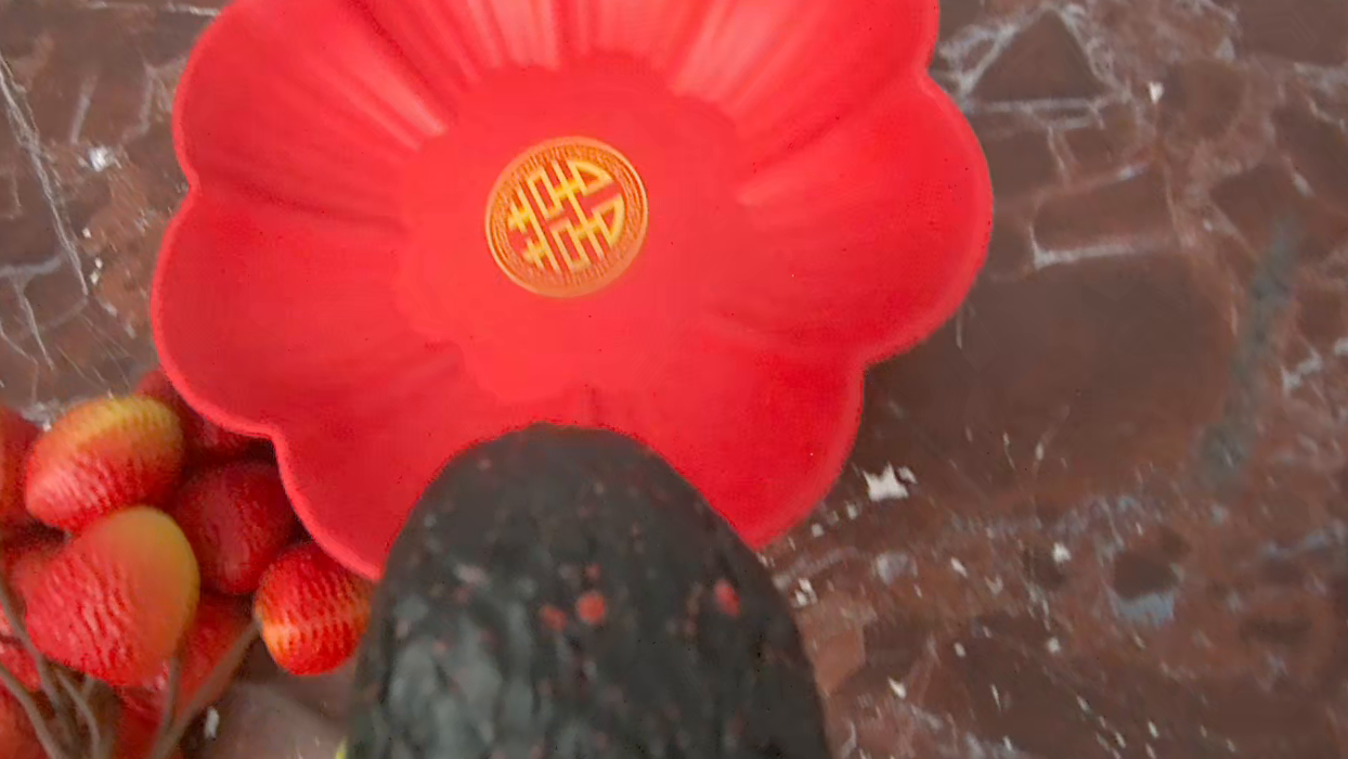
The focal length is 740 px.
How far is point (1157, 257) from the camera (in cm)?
24.2
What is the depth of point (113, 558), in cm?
18.4
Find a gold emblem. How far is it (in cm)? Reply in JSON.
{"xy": [570, 193], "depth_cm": 27.2}
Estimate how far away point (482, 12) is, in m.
0.284
